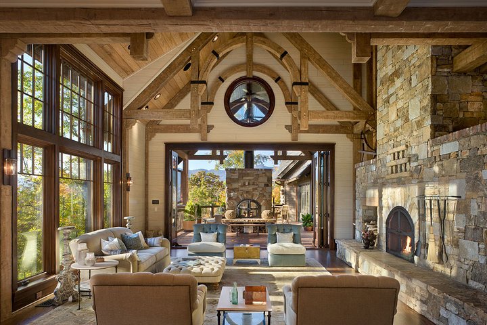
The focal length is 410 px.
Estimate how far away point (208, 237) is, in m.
8.844
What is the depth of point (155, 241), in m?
8.203
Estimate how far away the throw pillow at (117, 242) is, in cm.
697.7
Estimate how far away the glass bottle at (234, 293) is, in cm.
450.4
